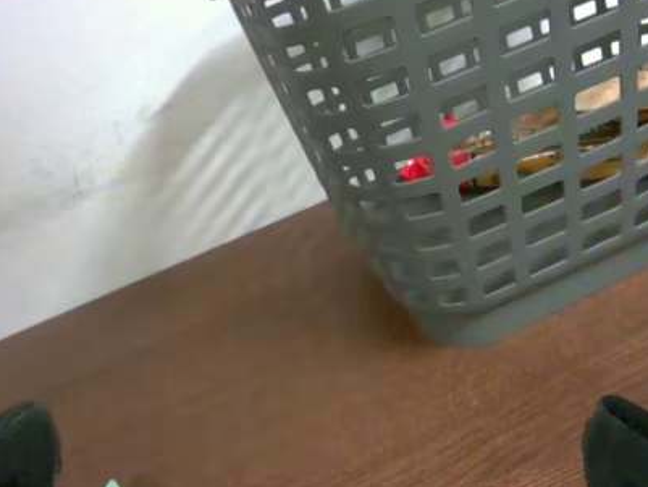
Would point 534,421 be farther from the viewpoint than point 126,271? no
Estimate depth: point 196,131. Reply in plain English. 57.1cm from the camera.
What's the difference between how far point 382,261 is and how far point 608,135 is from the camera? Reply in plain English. By about 4.7cm.
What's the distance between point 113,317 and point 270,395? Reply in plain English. approx 26.7cm
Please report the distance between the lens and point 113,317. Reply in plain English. 56.6cm.
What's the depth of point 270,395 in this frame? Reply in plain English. Roughly 37.7cm from the viewpoint.
